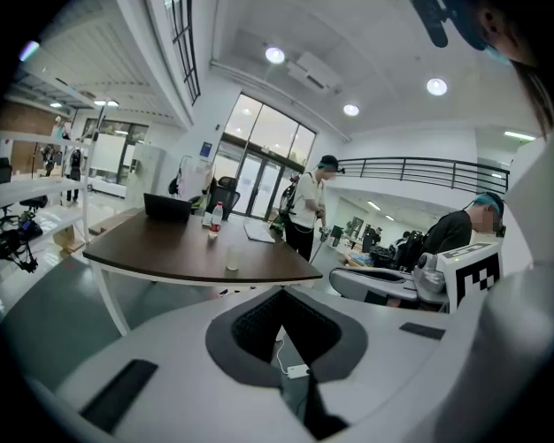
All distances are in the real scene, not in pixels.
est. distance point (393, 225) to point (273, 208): 16.2 feet.
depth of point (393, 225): 14.2 feet.
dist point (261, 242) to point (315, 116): 18.2 feet.
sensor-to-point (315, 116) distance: 13.9 feet.
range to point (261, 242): 3.3 feet.
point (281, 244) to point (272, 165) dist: 14.3 feet.
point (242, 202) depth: 15.6 feet.
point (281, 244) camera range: 3.6 feet.
